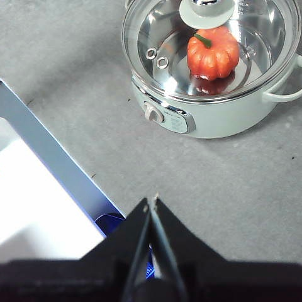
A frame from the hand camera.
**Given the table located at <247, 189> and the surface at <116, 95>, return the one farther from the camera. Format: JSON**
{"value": "surface at <116, 95>"}

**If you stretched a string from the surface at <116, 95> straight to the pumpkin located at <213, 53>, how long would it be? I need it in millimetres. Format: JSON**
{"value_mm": 211}

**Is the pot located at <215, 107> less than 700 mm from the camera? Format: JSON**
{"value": true}

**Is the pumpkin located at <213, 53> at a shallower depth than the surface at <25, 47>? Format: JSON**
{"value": true}

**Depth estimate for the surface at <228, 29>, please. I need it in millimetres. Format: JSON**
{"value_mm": 428}

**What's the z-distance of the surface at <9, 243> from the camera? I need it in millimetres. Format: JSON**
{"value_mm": 483}

